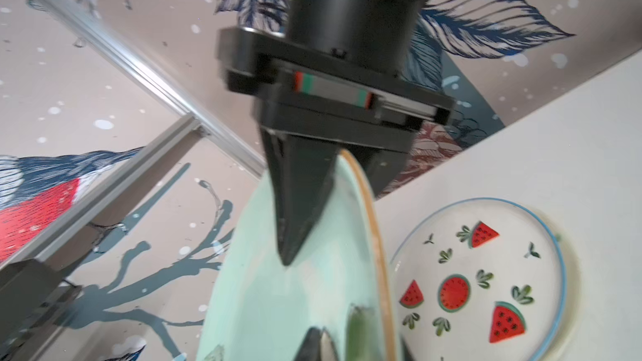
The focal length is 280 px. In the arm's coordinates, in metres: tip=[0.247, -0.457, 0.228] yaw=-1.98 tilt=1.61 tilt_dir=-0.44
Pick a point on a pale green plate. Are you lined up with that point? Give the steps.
Pale green plate: pixel (233, 353)
Where the gripper would land if lowered straight down: below the picture
Gap right in the picture ≈ -0.110 m
Gap up in the picture ≈ 0.056 m
Picture right, in the arm's axes = (cos(yaw), sin(yaw)) = (cos(-1.98), sin(-1.98)) = (-0.398, -0.917)
Picture up, in the arm's axes = (-sin(yaw), cos(yaw)) = (0.917, -0.398)
Move = gap right × picture right + gap up × picture up = -0.110 × (-0.398, -0.917) + 0.056 × (0.917, -0.398) = (0.095, 0.079) m
New position = tip + move = (0.247, -0.457) + (0.095, 0.079) = (0.342, -0.378) m
Distance to move = √(0.095² + 0.079²) = 0.124 m
Lined up (within 0.02 m)? 0.124 ≥ 0.02, so no
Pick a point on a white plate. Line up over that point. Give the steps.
White plate: pixel (471, 359)
Where the gripper would land if lowered straight down: below the picture
Gap right in the picture ≈ -0.036 m
Gap up in the picture ≈ 0.102 m
Picture right, in the arm's axes = (cos(yaw), sin(yaw)) = (cos(-1.98), sin(-1.98)) = (-0.398, -0.917)
Picture up, in the arm's axes = (-sin(yaw), cos(yaw)) = (0.917, -0.398)
Move = gap right × picture right + gap up × picture up = -0.036 × (-0.398, -0.917) + 0.102 × (0.917, -0.398) = (0.108, -0.008) m
New position = tip + move = (0.247, -0.457) + (0.108, -0.008) = (0.355, -0.465) m
Distance to move = √(0.108² + (-0.008)²) = 0.108 m
Lined up before the move (within 0.02 m)? 0.108 ≥ 0.02, so no
